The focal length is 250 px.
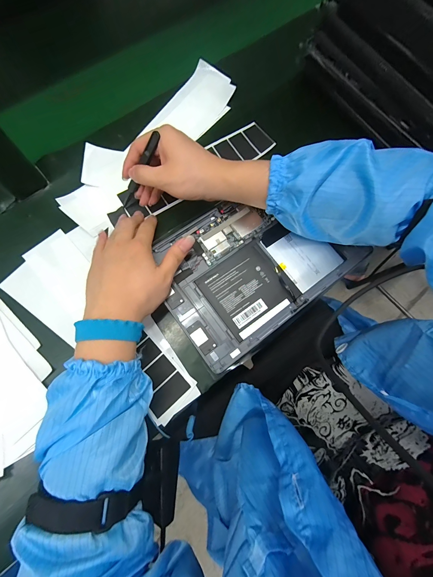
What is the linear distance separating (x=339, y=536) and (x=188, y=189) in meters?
0.317

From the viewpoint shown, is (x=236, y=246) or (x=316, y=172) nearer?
(x=316, y=172)

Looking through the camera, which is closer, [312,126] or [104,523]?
[104,523]

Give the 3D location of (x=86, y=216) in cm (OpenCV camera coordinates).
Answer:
(-17.3, -9.6, 33.6)

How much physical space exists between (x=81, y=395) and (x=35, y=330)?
0.472ft

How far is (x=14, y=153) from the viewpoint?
11.59 inches

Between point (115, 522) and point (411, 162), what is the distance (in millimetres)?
410

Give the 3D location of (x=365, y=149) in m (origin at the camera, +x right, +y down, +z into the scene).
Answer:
(0.140, -0.131, 0.238)

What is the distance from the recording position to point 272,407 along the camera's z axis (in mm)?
311

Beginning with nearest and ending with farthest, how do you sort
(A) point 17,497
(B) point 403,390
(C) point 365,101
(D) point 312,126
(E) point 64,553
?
(E) point 64,553 < (B) point 403,390 < (A) point 17,497 < (C) point 365,101 < (D) point 312,126

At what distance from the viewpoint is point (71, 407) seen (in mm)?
214

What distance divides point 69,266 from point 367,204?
1.145 ft

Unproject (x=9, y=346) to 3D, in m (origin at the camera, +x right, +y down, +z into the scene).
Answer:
(-0.245, 0.069, 0.299)

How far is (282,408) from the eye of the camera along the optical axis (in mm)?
378

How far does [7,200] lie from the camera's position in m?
0.336

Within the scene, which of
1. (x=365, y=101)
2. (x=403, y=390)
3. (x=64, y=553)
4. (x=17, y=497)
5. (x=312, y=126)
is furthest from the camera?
(x=312, y=126)

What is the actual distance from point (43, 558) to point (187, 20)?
1077 millimetres

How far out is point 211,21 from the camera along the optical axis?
26.45 inches

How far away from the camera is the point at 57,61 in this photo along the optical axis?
0.739 meters

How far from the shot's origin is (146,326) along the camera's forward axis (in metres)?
0.311

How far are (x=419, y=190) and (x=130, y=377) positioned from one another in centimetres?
31.5

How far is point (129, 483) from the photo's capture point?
22.0 centimetres
